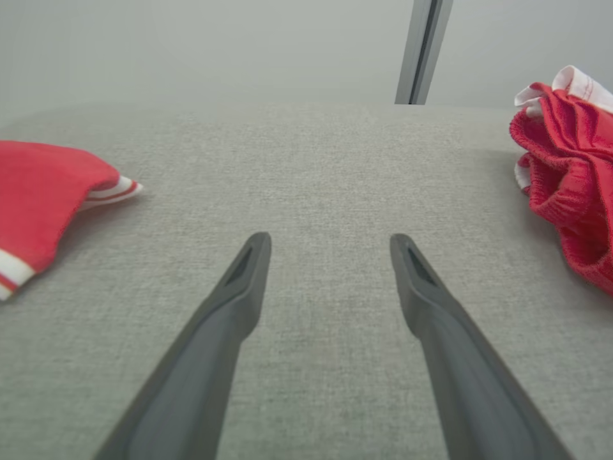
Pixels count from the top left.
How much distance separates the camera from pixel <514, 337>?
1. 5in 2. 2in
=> 1
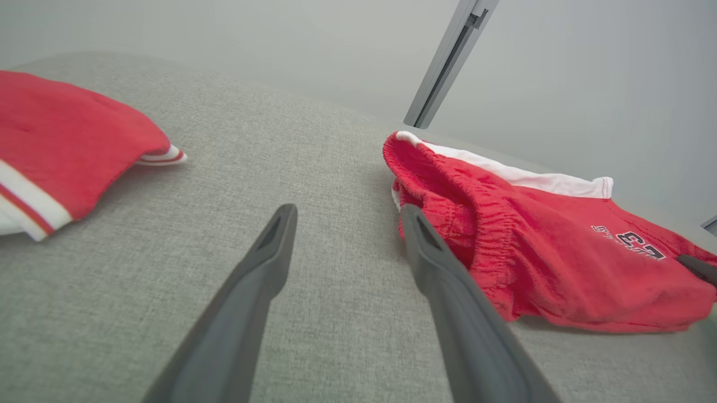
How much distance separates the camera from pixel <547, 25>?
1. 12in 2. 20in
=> 2
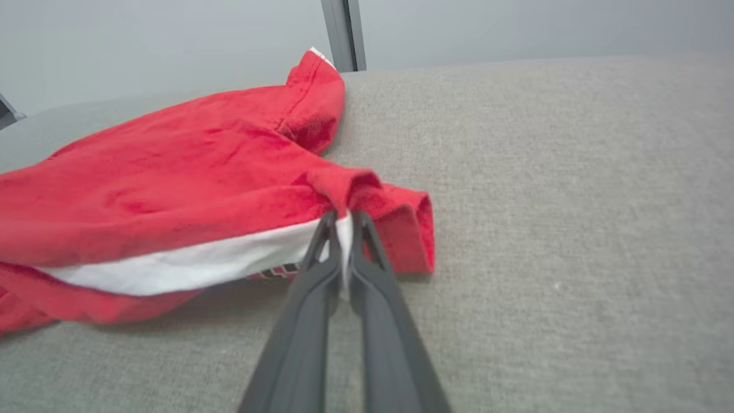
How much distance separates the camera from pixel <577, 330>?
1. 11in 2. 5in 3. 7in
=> 2
